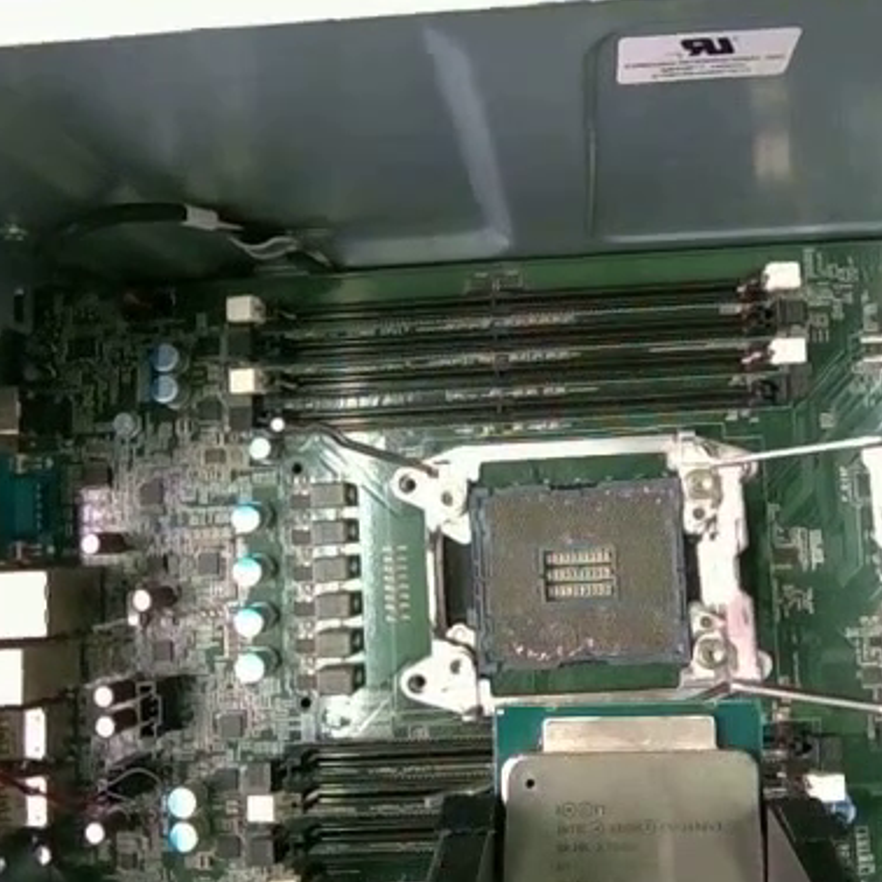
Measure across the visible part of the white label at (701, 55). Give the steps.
Physical span ≈ 3.0 cm
Edge pixels: (620, 61), (795, 50)
Span in pixels = √((795 − 620)² + (61 − 50)²) = 175 px
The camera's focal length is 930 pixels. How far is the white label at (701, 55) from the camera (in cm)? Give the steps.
Distance from the camera = focal length × physical span ÷ span in pixels = 930 × 3.0 ÷ 175 = 15.9 cm
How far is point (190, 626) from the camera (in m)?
0.263
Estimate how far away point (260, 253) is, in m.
0.252
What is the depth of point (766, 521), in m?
0.260
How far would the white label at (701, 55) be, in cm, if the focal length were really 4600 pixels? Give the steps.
Distance from the camera = focal length × physical span ÷ span in pixels = 4600 × 3.0 ÷ 175 = 78.9 cm
